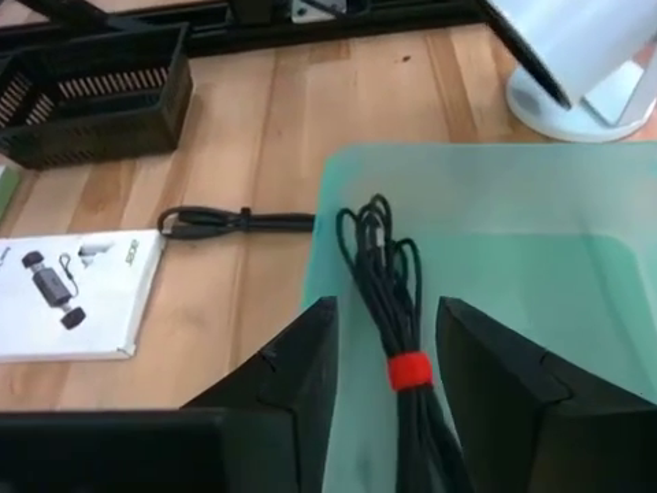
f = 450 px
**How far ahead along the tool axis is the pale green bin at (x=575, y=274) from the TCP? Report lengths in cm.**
13.8

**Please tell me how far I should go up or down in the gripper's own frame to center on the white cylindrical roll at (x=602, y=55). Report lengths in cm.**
6.8 up

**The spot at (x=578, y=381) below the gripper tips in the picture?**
yes

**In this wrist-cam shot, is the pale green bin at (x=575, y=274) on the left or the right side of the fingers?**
right

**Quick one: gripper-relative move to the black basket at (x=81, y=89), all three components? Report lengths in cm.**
25.9 to the left; 4.6 up; 32.9 forward

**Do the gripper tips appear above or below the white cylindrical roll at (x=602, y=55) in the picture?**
below

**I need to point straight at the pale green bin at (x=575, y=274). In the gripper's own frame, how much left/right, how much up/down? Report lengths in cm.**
11.7 to the right; 5.1 down

